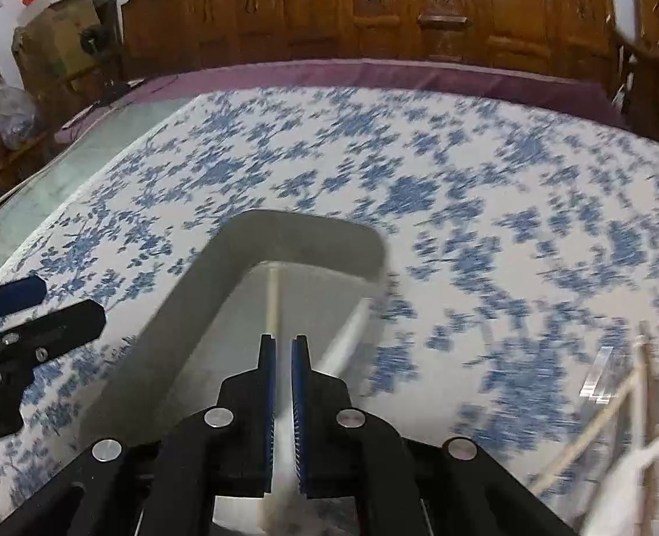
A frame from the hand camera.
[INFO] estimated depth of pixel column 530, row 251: 27cm.
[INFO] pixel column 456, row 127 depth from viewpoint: 42cm.
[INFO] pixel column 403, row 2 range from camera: 90cm.
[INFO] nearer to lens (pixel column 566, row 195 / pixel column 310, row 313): Pixel column 310, row 313.
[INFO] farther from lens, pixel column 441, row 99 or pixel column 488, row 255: Pixel column 441, row 99.
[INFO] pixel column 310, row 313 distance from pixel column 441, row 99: 42cm.
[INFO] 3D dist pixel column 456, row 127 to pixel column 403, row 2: 82cm.
